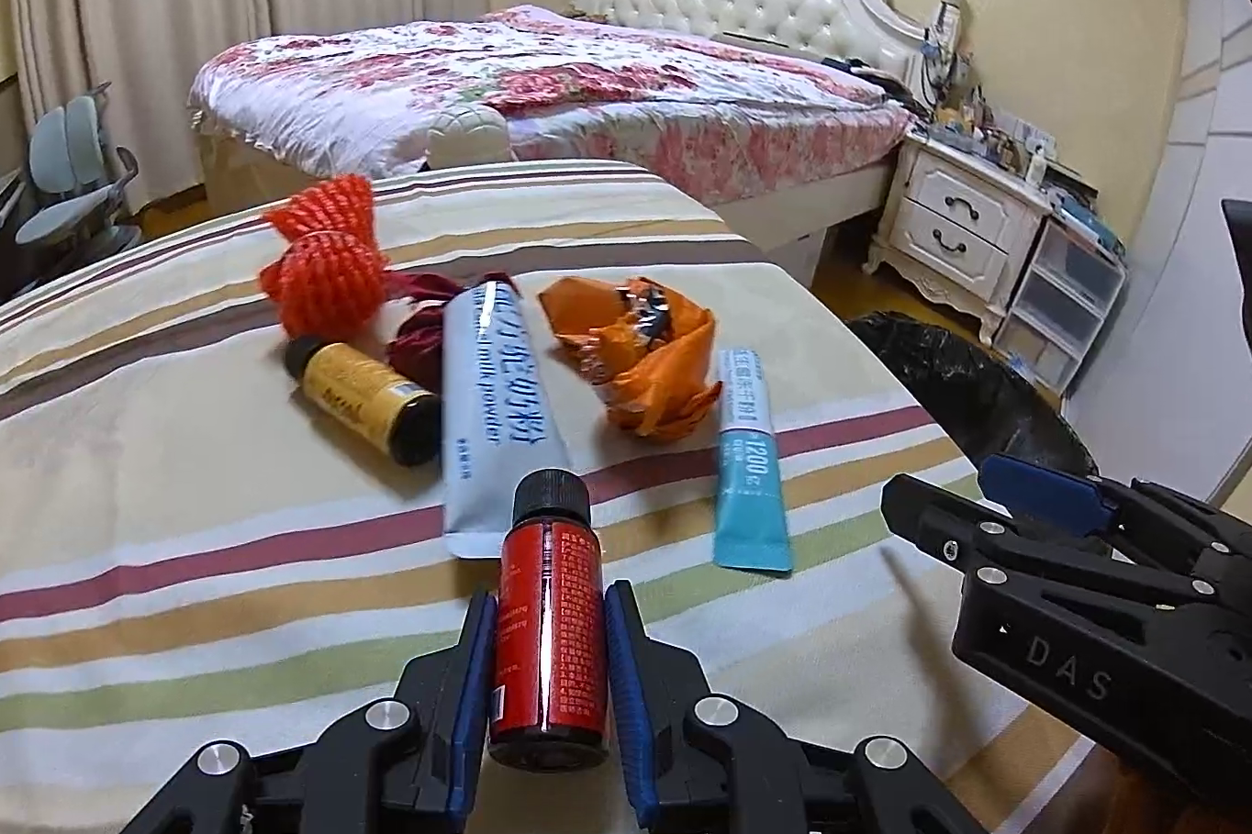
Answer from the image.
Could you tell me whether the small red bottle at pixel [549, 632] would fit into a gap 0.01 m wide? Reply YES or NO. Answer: NO
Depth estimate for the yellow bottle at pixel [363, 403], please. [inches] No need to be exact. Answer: 6 in
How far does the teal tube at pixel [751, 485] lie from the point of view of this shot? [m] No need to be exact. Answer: 0.16 m
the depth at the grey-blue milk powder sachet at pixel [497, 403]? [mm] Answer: 158 mm
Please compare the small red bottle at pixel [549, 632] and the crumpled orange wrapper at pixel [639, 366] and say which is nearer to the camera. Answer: the small red bottle
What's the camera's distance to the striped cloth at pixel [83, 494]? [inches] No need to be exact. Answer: 6 in
